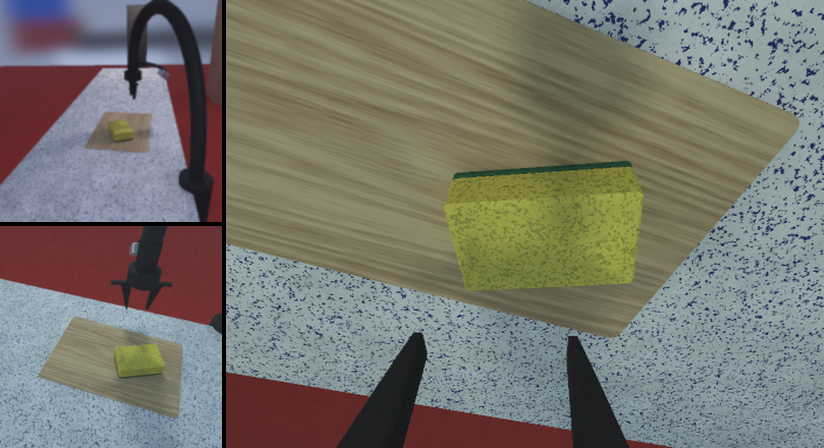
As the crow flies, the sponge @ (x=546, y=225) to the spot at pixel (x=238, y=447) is 262.2cm.
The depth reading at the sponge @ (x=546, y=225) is 22.9cm.
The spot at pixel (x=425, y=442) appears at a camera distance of 195.3cm.
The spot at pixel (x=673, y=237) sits 28.1cm from the camera.
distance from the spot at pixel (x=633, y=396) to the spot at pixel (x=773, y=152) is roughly 30.1cm
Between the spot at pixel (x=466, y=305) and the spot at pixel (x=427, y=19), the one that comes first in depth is the spot at pixel (x=427, y=19).
